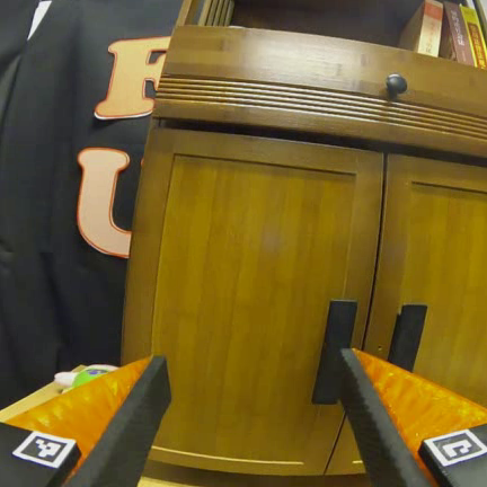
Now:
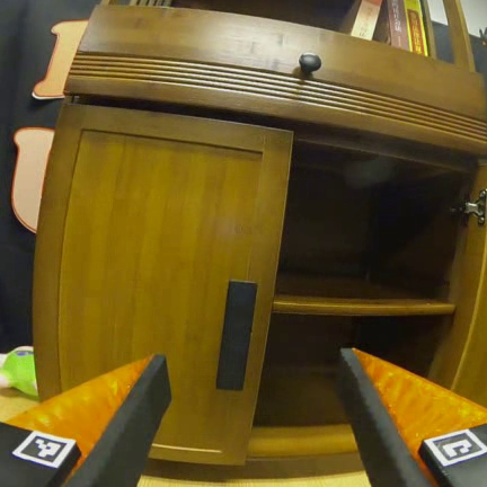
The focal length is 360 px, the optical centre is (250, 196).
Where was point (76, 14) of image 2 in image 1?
[130, 32]
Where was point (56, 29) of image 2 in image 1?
[114, 49]
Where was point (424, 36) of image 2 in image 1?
[486, 49]
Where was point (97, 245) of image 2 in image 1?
[194, 269]
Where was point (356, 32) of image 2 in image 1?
[422, 48]
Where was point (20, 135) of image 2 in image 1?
[85, 156]
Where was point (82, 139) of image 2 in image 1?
[175, 163]
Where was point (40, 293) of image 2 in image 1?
[132, 317]
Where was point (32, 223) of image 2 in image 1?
[101, 243]
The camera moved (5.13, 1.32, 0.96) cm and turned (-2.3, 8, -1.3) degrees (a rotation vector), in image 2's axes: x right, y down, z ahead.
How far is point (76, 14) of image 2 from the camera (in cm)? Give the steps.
In image 1: (130, 32)
Lens distortion: too large to triangulate
Depth by eye ≈ 90.6 cm
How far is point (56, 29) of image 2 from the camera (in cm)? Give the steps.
In image 1: (114, 49)
Lens distortion: too large to triangulate
Depth by eye ≈ 89.2 cm
